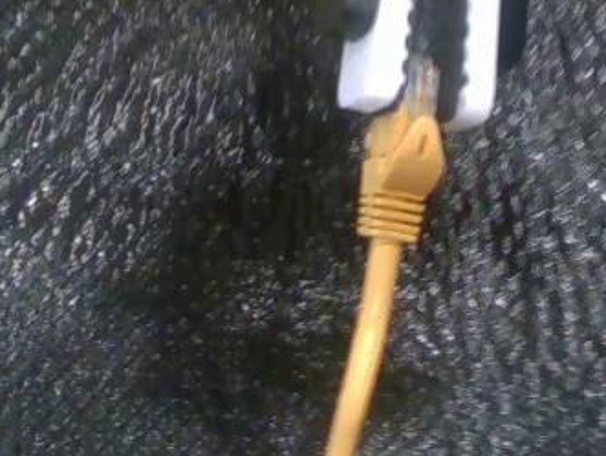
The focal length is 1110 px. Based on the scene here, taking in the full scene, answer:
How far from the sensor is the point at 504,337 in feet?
1.647

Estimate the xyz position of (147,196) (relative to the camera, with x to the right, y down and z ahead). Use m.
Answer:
(-0.070, -0.014, 0.503)

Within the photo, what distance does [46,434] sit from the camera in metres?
0.486

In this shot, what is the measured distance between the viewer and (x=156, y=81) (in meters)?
0.510

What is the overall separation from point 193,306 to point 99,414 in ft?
0.199

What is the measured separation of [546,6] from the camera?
52.3cm

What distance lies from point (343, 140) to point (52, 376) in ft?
0.544

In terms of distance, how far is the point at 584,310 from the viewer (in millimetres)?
505

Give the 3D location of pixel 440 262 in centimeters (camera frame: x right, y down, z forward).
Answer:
(6.3, 1.6, 50.6)

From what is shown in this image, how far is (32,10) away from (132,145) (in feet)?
0.255

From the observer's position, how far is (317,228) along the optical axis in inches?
19.90

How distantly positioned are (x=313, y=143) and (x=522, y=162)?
9.7 centimetres

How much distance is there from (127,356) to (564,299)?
0.198 m

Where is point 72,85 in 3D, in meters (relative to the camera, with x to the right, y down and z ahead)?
(-0.104, -0.065, 0.509)

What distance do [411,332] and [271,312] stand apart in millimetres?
63

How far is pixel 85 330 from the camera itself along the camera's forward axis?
49.3 cm

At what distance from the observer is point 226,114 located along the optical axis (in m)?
0.510

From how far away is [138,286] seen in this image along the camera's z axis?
497 millimetres
